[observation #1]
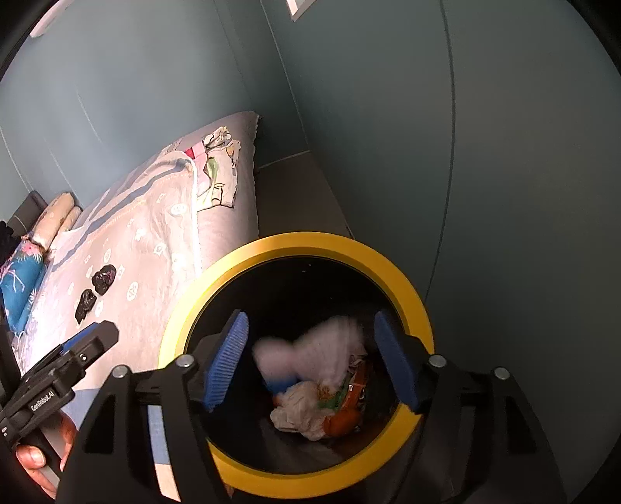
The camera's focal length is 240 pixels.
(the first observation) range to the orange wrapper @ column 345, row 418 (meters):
0.296
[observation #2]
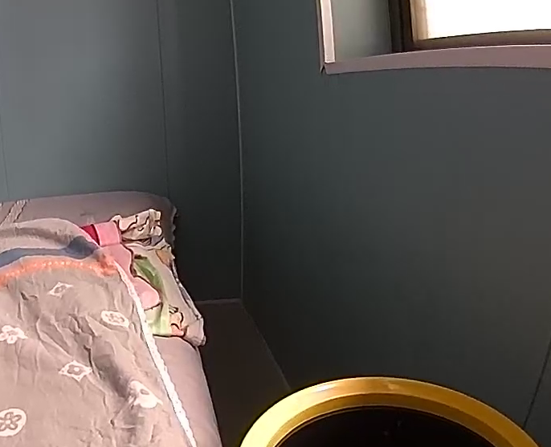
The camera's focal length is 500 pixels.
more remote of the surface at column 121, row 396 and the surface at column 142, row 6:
surface at column 142, row 6
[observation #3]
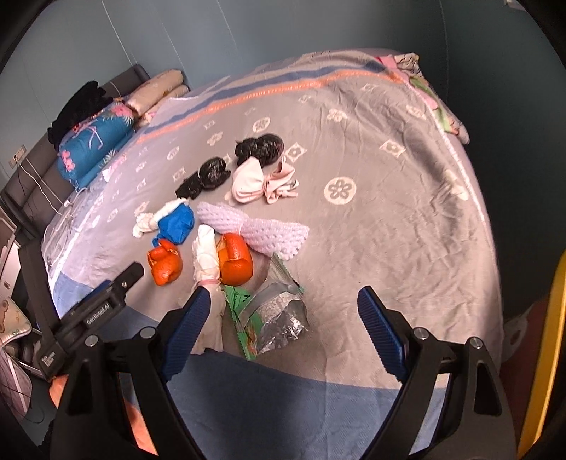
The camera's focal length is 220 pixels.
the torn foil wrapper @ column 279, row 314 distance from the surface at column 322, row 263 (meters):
0.079
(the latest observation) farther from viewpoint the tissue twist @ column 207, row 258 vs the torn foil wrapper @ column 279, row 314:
tissue twist
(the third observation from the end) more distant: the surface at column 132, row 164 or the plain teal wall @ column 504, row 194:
surface at column 132, row 164
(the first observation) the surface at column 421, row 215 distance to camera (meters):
0.314
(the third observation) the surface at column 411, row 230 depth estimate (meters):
0.204
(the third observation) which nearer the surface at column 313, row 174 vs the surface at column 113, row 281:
surface at column 113, row 281
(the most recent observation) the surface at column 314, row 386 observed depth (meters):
0.145
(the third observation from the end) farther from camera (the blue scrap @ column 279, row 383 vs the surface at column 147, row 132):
surface at column 147, row 132
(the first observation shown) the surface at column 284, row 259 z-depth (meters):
0.278
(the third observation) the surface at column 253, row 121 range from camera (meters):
0.449
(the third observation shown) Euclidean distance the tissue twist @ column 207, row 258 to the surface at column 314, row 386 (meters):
0.167
